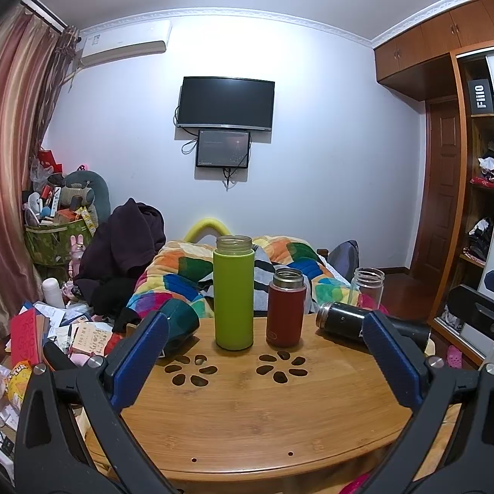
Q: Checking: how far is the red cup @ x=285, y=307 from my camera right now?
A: Around 348 millimeters
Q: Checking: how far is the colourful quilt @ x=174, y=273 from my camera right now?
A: Around 826 millimeters
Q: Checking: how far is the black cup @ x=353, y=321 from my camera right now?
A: Around 361 millimeters
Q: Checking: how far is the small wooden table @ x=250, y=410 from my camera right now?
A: Around 229 millimeters
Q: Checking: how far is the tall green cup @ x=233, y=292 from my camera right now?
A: Around 331 millimeters
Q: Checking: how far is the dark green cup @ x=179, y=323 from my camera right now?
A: Around 326 millimeters
